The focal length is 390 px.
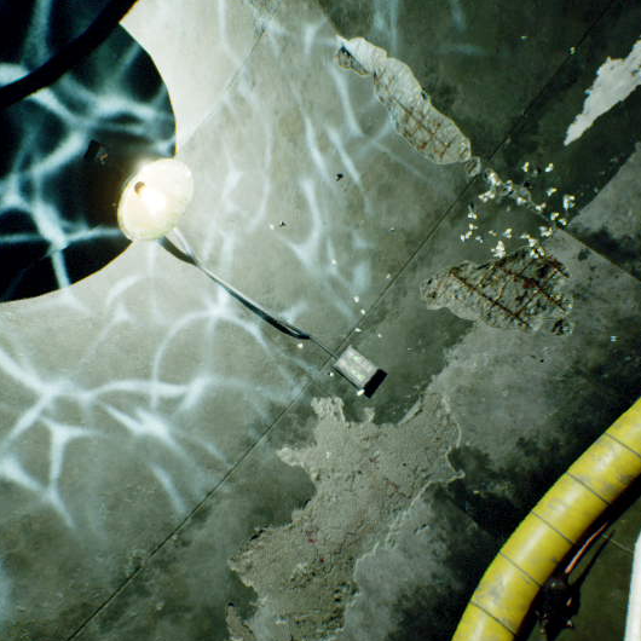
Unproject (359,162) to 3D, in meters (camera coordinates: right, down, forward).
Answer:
(0.36, -1.48, 3.75)

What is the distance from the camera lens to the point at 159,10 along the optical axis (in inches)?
76.8

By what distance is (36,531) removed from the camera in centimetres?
259

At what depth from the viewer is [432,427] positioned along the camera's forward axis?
4.01 m

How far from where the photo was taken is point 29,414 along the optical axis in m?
2.60

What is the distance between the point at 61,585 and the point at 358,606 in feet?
7.97

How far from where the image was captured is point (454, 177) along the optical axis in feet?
12.9

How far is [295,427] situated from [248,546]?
1.15 metres

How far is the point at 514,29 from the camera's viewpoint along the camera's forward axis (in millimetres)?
3583

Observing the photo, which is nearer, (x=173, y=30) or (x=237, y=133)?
(x=173, y=30)

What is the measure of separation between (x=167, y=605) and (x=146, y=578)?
0.26 m

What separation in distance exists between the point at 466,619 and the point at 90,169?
14.6 feet

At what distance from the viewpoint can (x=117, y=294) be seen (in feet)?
9.58

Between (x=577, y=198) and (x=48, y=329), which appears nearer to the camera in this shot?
(x=48, y=329)

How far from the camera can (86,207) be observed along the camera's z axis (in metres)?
2.30

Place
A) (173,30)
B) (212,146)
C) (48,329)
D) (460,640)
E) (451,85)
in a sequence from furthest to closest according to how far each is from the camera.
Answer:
(451,85) → (460,640) → (212,146) → (48,329) → (173,30)

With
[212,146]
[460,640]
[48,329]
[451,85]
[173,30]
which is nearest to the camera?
[173,30]

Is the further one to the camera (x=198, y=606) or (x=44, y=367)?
(x=198, y=606)

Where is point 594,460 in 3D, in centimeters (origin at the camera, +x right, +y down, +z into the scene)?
(240, 124, 349)

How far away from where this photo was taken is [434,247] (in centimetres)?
409

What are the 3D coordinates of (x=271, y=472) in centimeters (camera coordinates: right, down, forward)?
(-49, 150, 373)

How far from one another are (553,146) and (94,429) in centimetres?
475

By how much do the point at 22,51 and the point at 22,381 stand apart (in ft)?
6.42
